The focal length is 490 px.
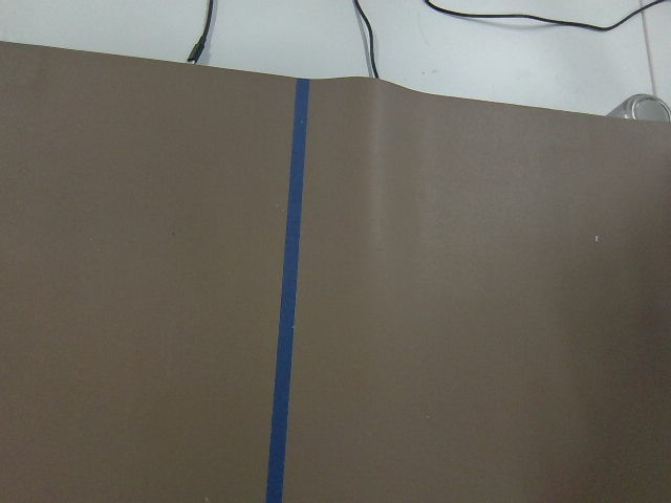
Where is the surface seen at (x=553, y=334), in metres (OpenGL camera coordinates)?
(0.161, -0.060, -0.359)

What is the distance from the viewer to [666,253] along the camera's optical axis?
389 mm

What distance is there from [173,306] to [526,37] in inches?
19.36

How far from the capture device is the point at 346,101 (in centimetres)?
38.0

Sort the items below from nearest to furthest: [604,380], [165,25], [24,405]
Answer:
[24,405]
[604,380]
[165,25]

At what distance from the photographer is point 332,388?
0.327 metres

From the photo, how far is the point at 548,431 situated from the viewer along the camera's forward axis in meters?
0.341

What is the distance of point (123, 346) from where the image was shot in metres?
0.315

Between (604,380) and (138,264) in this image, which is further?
(604,380)

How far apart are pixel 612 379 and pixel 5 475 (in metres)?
0.408

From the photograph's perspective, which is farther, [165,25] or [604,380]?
[165,25]

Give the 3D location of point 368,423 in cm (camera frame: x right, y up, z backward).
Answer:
(2.2, -11.4, -32.5)

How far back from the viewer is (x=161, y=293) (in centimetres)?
32.6

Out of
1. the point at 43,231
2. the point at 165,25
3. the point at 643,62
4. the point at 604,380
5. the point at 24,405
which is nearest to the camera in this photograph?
the point at 24,405

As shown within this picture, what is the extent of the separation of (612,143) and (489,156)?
0.371ft

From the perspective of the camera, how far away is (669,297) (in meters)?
0.380

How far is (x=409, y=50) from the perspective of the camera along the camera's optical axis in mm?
530

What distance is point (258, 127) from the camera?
1.203 feet

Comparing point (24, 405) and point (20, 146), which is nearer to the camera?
point (24, 405)

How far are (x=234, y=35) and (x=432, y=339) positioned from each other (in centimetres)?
37.2

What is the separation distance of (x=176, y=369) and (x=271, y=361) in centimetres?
6.1

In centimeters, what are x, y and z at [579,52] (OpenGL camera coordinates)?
(28.2, 23.3, -56.2)

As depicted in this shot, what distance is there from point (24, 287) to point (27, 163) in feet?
0.286
